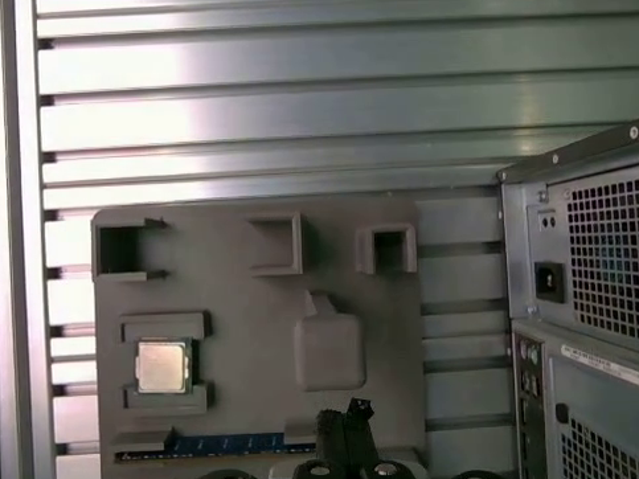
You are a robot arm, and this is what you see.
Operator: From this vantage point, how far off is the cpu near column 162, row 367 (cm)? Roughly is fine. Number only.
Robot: 34
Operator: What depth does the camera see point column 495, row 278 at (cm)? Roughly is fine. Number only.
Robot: 37
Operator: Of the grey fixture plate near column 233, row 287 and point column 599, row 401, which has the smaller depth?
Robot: point column 599, row 401
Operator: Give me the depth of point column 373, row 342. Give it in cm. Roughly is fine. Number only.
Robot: 36
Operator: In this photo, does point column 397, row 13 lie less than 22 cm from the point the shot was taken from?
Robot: no
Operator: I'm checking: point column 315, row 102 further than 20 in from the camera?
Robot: no
